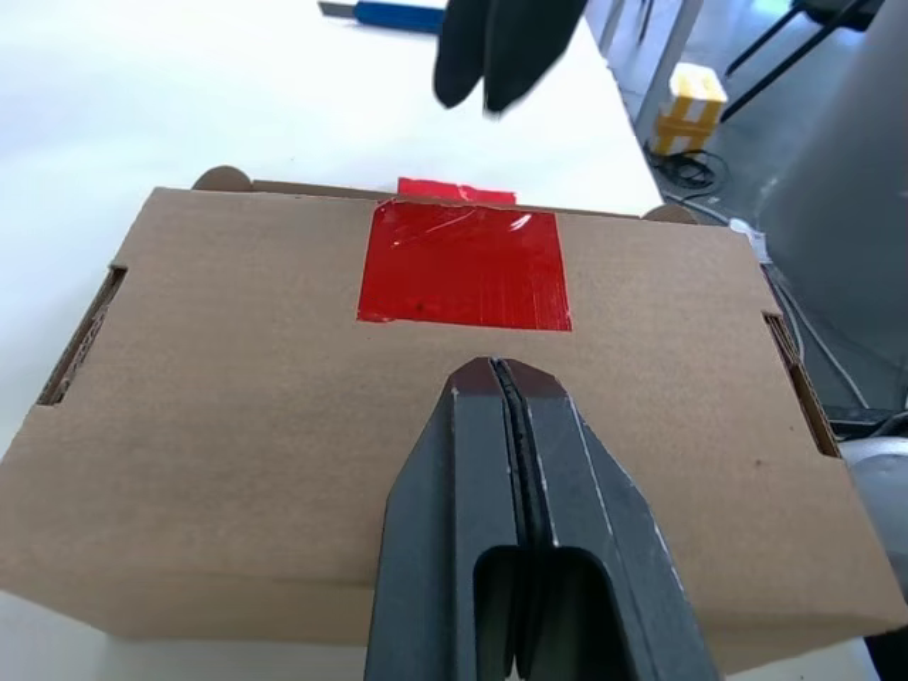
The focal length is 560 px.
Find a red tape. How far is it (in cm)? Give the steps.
Position in the image: (466, 267)
Edges: (365, 260), (563, 271)
Apparent size = sqrt((563 - 365)^2 + (271 - 260)^2) = 198 px
True size ≈ 4.5 cm
Distance = focal length * true size / apparent size = 560 * 4.5 / 198 = 12.7 cm
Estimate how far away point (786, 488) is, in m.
0.100
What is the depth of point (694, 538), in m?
0.092
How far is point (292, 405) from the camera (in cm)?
10.1
